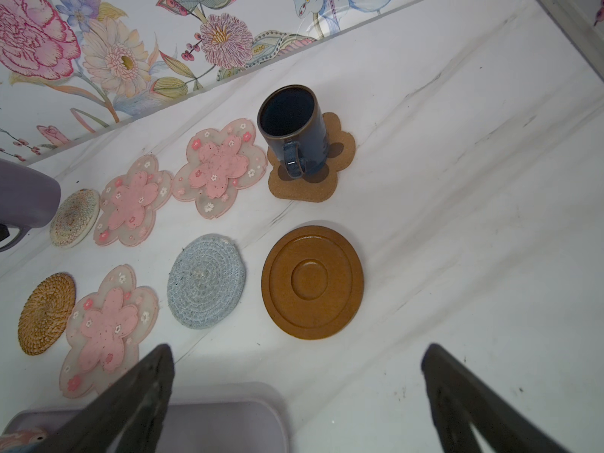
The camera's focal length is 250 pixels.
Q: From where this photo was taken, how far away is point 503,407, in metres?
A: It's about 0.067 metres away.
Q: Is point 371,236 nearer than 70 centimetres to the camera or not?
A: Yes.
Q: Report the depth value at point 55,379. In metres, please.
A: The camera is 0.334 metres from point 55,379.
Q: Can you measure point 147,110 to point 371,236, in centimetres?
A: They're about 52.0 centimetres apart.
